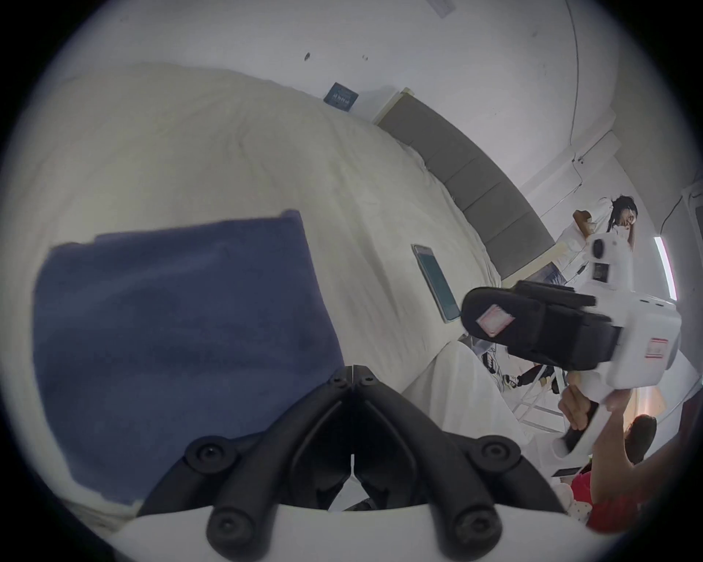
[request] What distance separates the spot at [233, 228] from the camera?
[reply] The spot at [233, 228] is at a depth of 17.5 centimetres.
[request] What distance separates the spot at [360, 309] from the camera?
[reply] The spot at [360, 309] is at a depth of 22.9 centimetres.
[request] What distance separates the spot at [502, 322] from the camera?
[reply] The spot at [502, 322] is at a depth of 11.6 centimetres.
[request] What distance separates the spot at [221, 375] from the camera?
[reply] The spot at [221, 375] is at a depth of 12.0 centimetres.
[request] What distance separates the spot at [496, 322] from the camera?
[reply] The spot at [496, 322] is at a depth of 11.9 centimetres.
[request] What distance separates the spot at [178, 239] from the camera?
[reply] The spot at [178, 239] is at a depth of 13.5 centimetres.
